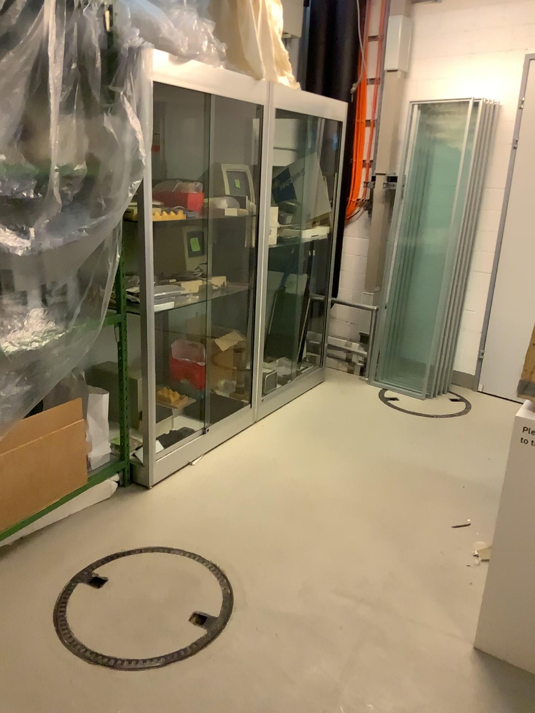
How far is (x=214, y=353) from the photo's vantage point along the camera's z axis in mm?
3787

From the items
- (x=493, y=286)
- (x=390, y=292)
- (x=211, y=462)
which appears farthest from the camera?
(x=390, y=292)

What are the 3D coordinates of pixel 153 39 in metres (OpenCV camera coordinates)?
(-0.49, -1.34, 2.57)

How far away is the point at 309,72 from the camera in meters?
4.55

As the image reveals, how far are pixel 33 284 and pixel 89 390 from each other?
69cm

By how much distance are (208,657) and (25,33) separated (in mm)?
2282

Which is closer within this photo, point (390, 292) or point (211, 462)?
point (211, 462)

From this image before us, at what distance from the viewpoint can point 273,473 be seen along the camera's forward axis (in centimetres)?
317

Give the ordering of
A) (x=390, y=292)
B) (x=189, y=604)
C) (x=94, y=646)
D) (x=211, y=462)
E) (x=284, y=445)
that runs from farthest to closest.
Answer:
(x=390, y=292) > (x=284, y=445) > (x=211, y=462) > (x=189, y=604) > (x=94, y=646)

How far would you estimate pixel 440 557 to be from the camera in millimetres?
2510

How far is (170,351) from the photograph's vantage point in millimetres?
3590

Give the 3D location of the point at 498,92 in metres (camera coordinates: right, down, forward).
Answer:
(1.58, -1.74, 4.02)

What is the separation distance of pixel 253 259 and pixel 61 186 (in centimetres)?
161

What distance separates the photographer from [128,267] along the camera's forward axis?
263cm

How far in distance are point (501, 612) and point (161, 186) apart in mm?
2353

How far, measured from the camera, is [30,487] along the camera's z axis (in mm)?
2451

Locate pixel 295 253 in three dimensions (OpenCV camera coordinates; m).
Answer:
(0.22, -0.71, 4.43)

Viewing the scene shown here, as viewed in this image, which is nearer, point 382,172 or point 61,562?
point 61,562

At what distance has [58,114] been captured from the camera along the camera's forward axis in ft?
7.07

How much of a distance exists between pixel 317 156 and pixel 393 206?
75 cm

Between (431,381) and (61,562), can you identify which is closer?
(61,562)

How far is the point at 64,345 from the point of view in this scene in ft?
7.72

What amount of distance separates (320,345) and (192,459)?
205 centimetres
